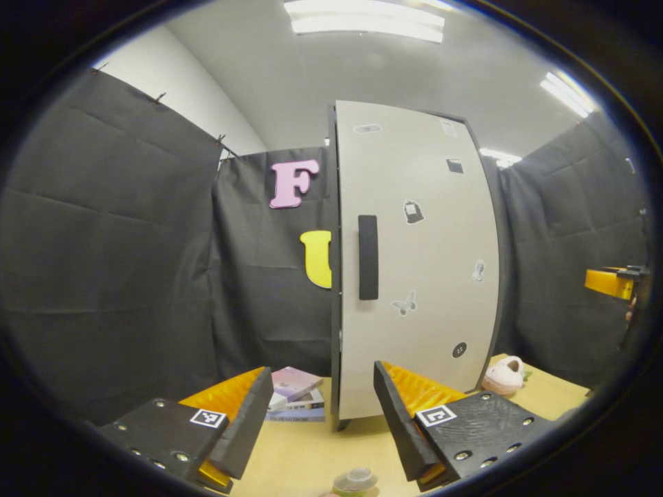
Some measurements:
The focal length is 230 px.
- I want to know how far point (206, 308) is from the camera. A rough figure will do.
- 98 cm
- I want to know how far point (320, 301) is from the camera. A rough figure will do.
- 105 cm
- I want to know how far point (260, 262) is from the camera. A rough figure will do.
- 111 cm
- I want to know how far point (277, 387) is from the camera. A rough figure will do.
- 56 cm
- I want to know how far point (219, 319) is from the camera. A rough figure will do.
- 100 cm
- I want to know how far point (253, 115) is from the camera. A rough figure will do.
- 238 cm
